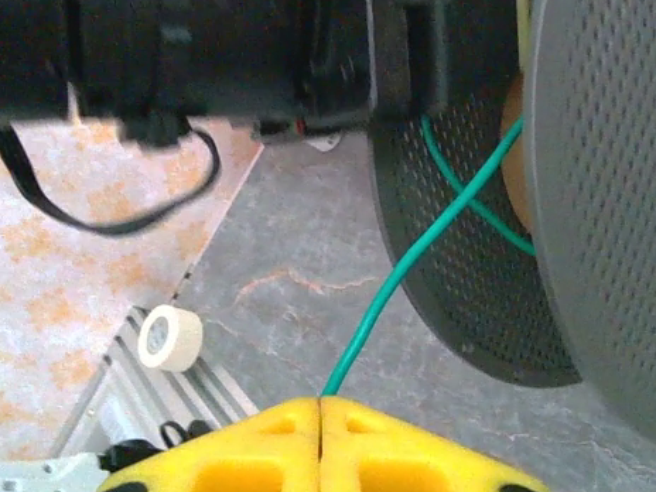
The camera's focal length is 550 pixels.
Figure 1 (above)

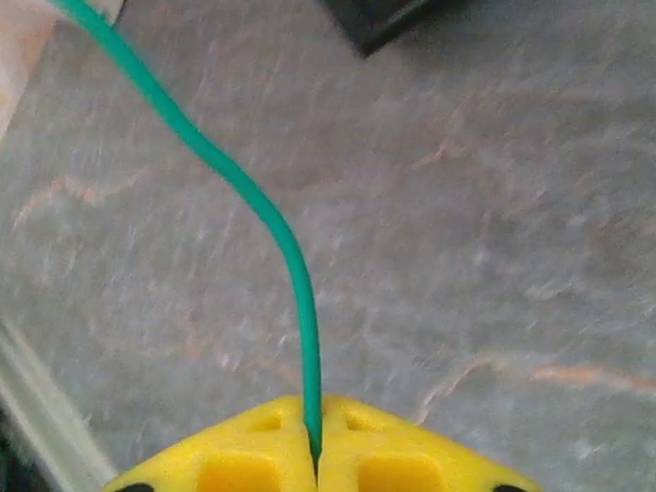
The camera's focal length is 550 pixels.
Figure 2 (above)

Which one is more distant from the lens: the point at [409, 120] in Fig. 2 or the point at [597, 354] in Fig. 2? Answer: the point at [409, 120] in Fig. 2
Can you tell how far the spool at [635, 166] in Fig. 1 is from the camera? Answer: 0.139 m
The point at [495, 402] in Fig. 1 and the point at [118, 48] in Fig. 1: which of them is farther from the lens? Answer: the point at [495, 402] in Fig. 1
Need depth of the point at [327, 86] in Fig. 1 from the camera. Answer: 0.134 m
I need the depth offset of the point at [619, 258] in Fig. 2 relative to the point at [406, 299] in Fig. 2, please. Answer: -0.045 m
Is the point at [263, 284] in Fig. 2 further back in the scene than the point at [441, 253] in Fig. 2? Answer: yes
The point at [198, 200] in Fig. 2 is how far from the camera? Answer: 0.338 m
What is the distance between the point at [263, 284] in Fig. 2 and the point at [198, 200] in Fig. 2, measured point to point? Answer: 0.079 m
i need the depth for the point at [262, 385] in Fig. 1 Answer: 0.522 m
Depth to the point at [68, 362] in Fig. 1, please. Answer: 0.689 m
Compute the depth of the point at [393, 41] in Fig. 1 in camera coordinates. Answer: 0.119 m
